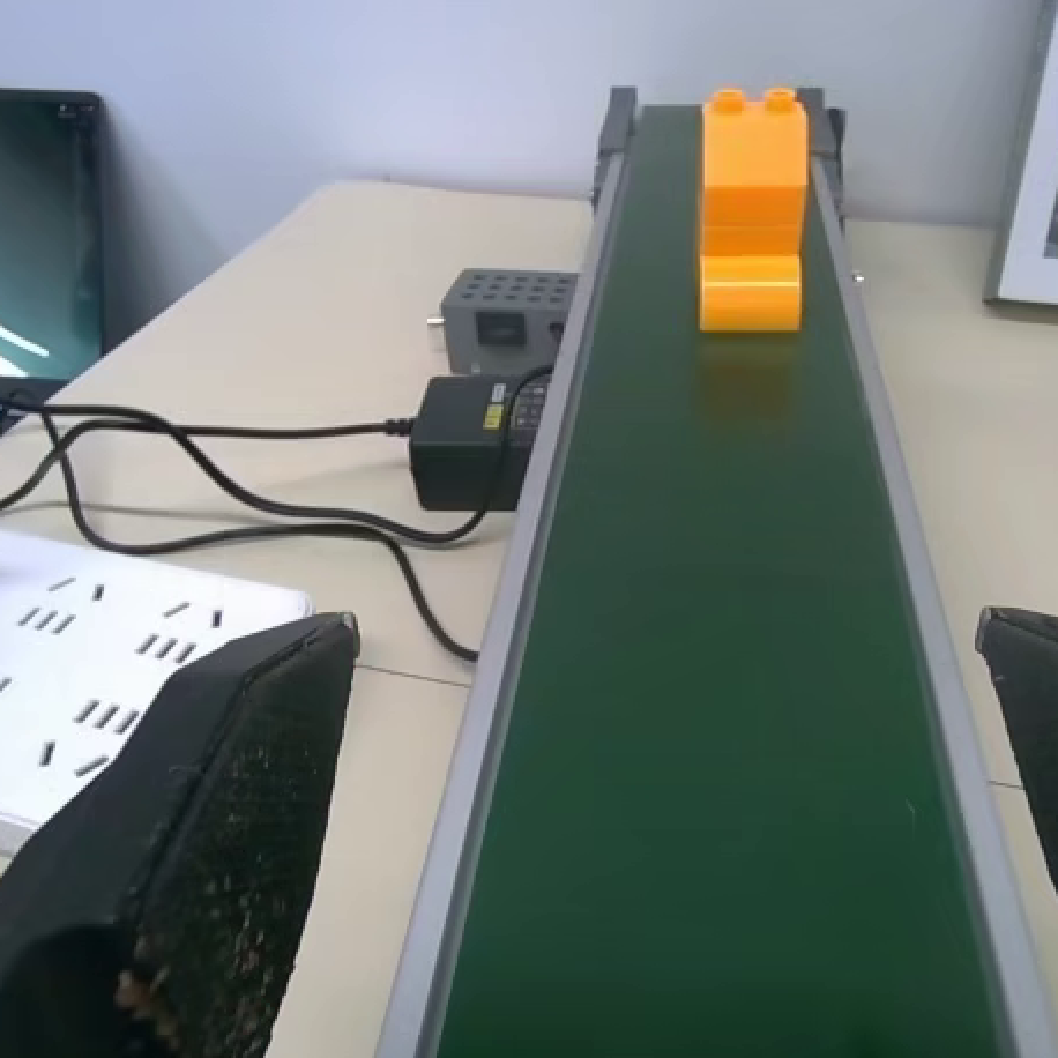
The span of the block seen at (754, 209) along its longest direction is 7.6 cm.
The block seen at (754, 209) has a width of 3.1 cm.
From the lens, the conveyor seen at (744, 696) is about 18.3 cm away.
